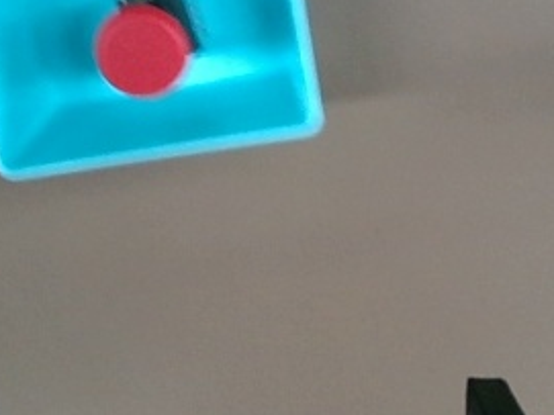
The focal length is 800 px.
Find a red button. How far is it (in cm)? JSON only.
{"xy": [142, 45], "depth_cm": 31.7}
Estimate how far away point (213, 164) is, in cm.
41.9
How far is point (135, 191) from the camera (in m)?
0.423
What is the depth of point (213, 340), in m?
0.452
